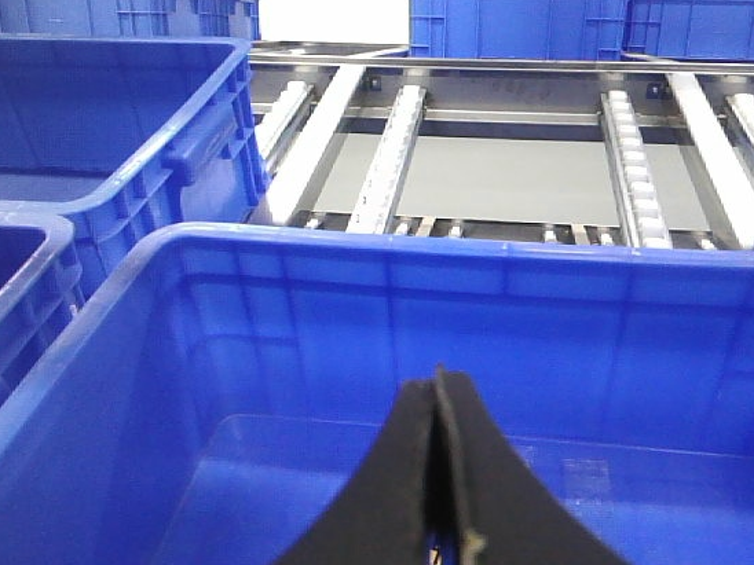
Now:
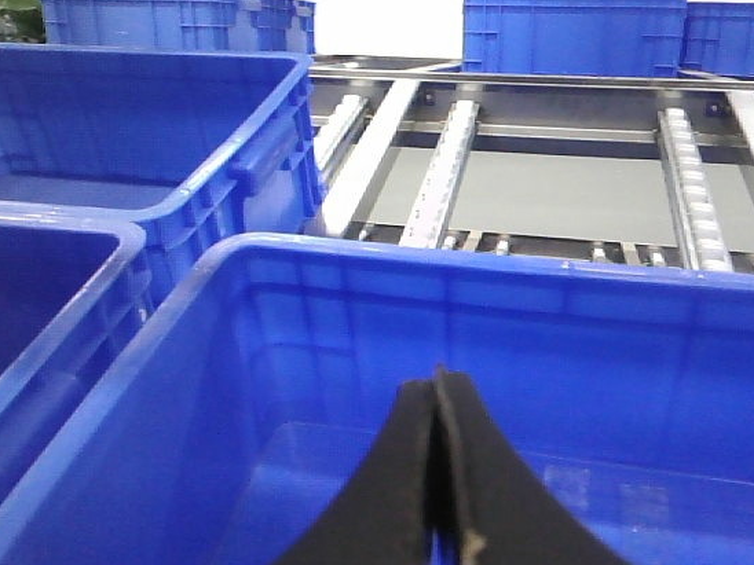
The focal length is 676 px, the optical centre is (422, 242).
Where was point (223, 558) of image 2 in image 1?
[167, 555]
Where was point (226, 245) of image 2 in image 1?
[159, 236]
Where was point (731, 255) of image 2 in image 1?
[671, 232]
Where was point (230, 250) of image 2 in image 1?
[163, 241]
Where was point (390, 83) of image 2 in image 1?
[335, 68]
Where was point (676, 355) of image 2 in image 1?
[613, 331]
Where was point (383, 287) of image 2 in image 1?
[323, 274]
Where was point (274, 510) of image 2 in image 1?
[219, 504]
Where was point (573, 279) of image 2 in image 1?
[511, 260]
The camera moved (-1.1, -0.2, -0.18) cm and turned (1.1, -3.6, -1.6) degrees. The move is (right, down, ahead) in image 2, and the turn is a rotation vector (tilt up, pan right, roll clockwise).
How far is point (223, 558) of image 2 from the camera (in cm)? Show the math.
In image 1: (167, 555)
Lens distortion: small
Corrected for the turn = (167, 555) rotated by (-1.1, 3.6, 1.6) degrees = (204, 557)
Parallax in x = 204 - 223 = -19 px
Pixels from centre = 204 - 422 = -218 px
Depth = (focal length · move right - pixels from centre · move ahead) / parallax = (676 · (-1.1) - (-218) · (-0.18)) / (-19) = (-743.6 - 39.24) / (-19) = -782.84 / (-19) = 41.2 cm
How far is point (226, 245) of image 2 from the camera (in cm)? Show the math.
In image 1: (159, 236)
Lens distortion: small
Corrected for the turn = (159, 236) rotated by (-1.1, 3.6, 1.6) degrees = (207, 242)
Parallax in x = 207 - 226 = -19 px
Pixels from centre = 207 - 422 = -215 px
Depth = (focal length · move right - pixels from centre · move ahead) / parallax = (676 · (-1.1) - (-215) · (-0.18)) / (-19) = (-743.6 - 38.7) / (-19) = -782.3 / (-19) = 41.2 cm
